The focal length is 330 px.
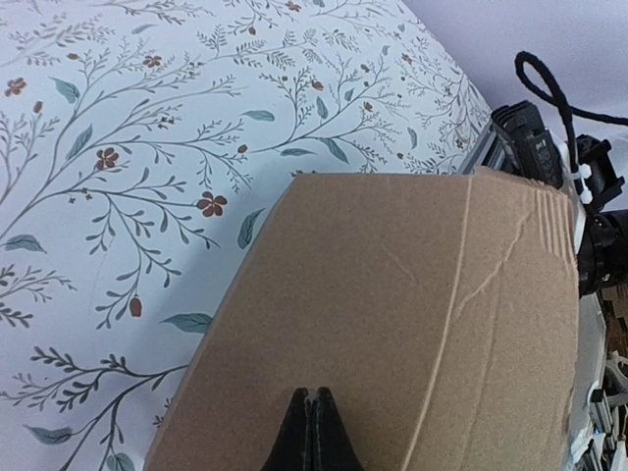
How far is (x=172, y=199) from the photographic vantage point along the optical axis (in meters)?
0.19

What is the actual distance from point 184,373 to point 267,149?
159mm

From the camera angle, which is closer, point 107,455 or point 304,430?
point 304,430

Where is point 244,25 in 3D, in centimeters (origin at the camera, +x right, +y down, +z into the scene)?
(-6.1, -18.8, 26.3)

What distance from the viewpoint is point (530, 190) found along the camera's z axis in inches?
4.70

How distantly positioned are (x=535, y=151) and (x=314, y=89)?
0.640 ft

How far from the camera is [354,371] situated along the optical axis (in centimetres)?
9.9

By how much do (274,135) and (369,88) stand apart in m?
0.14

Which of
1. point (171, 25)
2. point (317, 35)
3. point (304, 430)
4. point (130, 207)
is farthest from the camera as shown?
point (317, 35)

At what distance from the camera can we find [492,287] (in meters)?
0.10

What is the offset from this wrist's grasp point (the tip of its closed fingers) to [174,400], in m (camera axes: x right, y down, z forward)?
(-0.072, 0.036, 0.056)

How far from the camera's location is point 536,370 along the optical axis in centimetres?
8.0

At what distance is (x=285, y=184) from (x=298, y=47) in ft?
0.50

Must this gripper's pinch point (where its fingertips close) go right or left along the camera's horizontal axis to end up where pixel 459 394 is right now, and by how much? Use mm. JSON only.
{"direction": "right", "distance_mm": 42}

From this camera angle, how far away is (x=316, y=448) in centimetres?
6.6

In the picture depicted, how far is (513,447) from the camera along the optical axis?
0.07 m

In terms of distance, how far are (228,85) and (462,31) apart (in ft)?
1.46

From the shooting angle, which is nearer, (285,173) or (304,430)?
(304,430)

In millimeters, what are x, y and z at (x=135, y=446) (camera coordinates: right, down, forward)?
(-94, 117, 137)

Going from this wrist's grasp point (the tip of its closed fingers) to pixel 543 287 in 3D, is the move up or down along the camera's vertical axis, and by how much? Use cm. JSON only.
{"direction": "up", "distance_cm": 3.3}

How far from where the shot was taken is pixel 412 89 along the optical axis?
36.0cm

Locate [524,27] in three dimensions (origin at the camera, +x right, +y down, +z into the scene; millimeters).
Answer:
(339, -321, 389)

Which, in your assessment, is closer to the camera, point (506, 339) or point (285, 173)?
point (506, 339)

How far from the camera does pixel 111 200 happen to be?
0.562 feet

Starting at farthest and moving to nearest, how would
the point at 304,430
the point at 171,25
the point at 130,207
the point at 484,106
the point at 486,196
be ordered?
the point at 484,106, the point at 171,25, the point at 130,207, the point at 486,196, the point at 304,430

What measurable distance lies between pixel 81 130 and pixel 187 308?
131mm

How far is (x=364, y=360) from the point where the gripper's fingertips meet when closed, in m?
0.02
